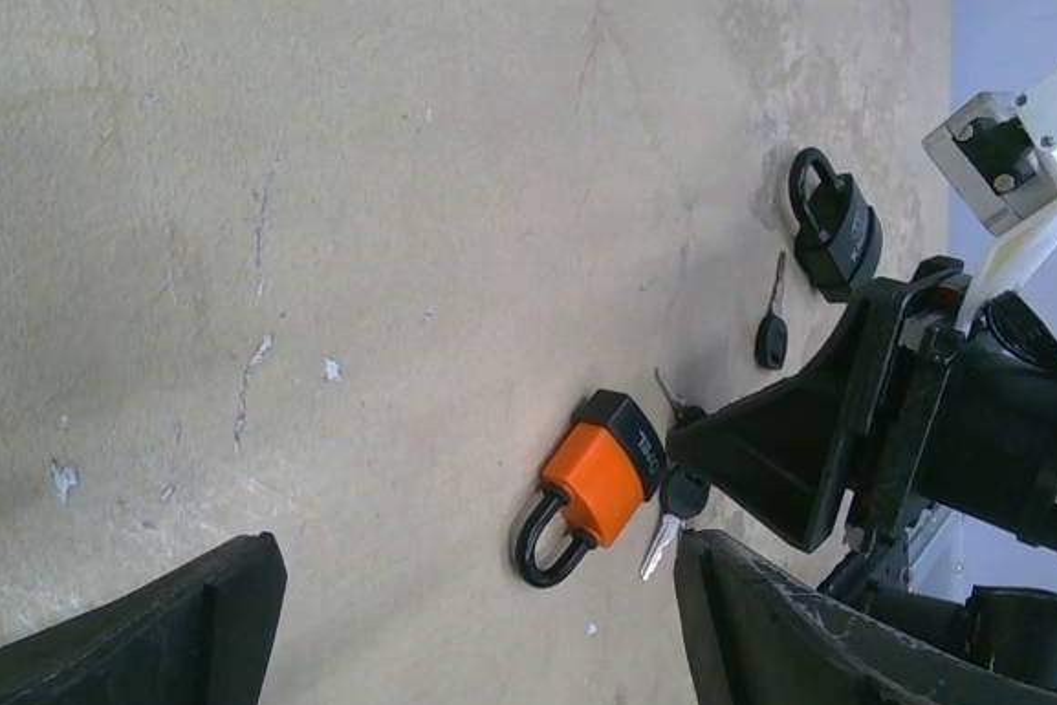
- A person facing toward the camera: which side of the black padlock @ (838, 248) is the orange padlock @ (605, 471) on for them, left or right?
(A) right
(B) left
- A
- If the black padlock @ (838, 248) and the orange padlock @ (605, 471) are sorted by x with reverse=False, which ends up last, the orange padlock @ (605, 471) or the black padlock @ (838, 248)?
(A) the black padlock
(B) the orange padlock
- A
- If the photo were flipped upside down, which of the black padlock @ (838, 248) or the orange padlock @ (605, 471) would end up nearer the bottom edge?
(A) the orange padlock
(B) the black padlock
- B
